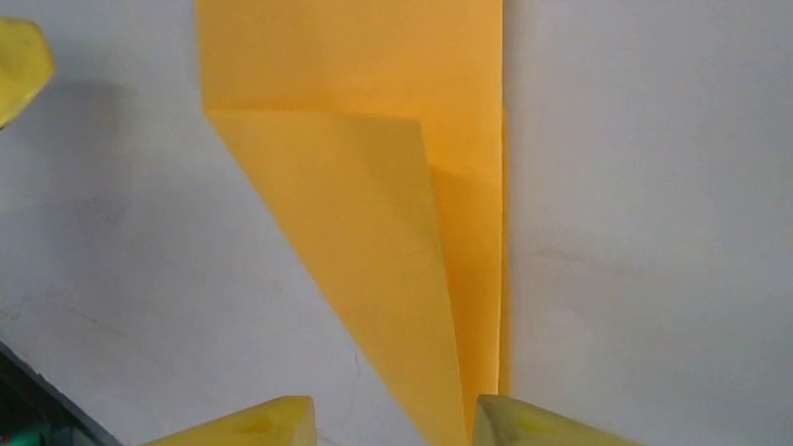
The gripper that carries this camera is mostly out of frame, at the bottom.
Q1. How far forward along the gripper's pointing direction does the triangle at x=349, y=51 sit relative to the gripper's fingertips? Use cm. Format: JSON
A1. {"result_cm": 7.1}

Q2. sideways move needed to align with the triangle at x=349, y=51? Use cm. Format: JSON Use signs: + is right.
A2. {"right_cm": -1.1}

